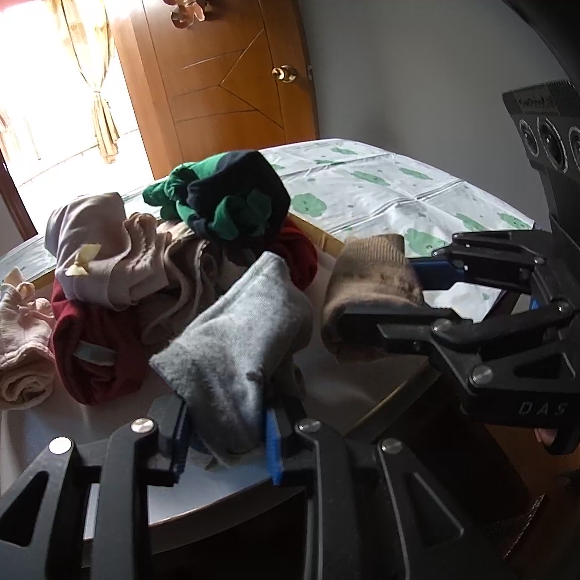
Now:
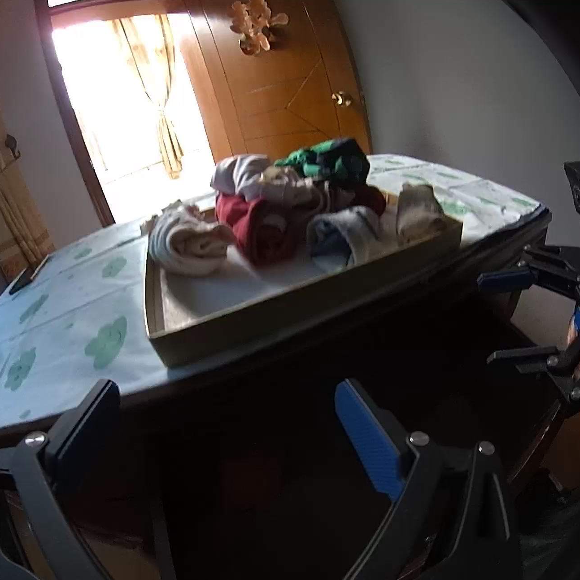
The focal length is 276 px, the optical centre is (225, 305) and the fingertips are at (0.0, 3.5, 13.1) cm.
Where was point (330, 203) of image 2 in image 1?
[203, 286]
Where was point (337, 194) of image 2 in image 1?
[221, 264]
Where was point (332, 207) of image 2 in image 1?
[210, 289]
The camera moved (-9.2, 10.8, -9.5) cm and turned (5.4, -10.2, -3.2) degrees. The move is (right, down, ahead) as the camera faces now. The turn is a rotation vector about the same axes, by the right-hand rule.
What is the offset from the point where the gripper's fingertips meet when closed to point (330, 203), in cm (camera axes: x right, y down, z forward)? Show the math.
Match in image 1: (203, 286)
Lens distortion: too large to triangulate
Depth ≈ 25.4 cm
Right of the camera ≈ 10.8 cm
Down from the camera ≈ -10.4 cm
From the fingertips = (right, down, depth) - fingertips = (10.8, -10.4, 25.4) - (0.0, 3.5, 13.1) = (10.8, -13.9, 12.3) cm
Between the fingers? no
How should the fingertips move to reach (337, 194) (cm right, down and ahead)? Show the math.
Match in image 1: (221, 264)
Lens distortion: too large to triangulate
Depth ≈ 25.6 cm
Right of the camera ≈ 11.8 cm
Down from the camera ≈ -11.6 cm
From the fingertips = (right, down, depth) - fingertips = (11.8, -11.6, 25.6) - (0.0, 3.5, 13.1) = (11.8, -15.1, 12.5) cm
Between the fingers? no
